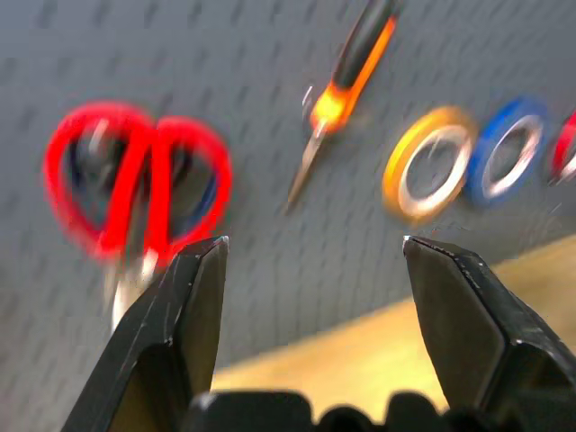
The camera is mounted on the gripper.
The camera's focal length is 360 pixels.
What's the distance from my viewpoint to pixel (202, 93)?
20.8 cm
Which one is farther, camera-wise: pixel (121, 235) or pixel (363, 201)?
pixel (363, 201)
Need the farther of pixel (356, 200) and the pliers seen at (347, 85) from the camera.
pixel (356, 200)
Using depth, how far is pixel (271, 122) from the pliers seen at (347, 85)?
5.4 cm
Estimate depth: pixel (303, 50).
22.0 cm
